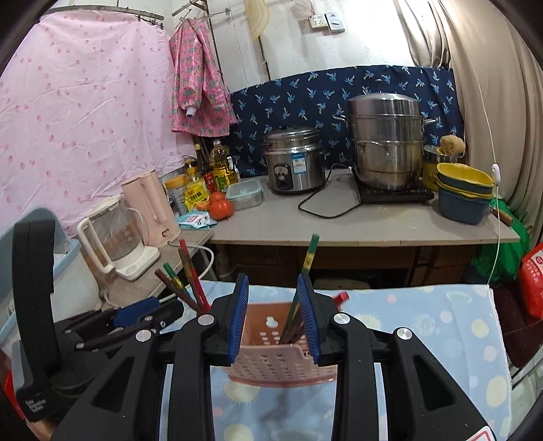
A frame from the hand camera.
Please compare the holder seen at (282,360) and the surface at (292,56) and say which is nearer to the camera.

The holder seen at (282,360)

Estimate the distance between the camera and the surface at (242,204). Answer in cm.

Roughly 81.1cm

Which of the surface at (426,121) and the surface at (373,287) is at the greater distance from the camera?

The surface at (373,287)

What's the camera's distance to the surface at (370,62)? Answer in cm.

Roughly 74.4cm

